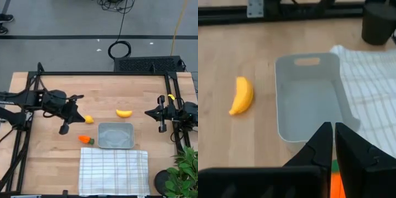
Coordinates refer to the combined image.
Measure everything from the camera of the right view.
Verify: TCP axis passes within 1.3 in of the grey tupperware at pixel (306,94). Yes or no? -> No
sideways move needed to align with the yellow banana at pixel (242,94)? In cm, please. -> Just about 17.1 cm to the left.
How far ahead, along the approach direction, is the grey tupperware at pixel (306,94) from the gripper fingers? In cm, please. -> Roughly 29.8 cm.
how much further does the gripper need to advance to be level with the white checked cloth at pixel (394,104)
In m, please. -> 0.267 m more.
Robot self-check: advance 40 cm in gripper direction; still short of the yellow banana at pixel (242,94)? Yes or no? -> No
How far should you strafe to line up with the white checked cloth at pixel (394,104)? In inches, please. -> About 6.1 in to the right.
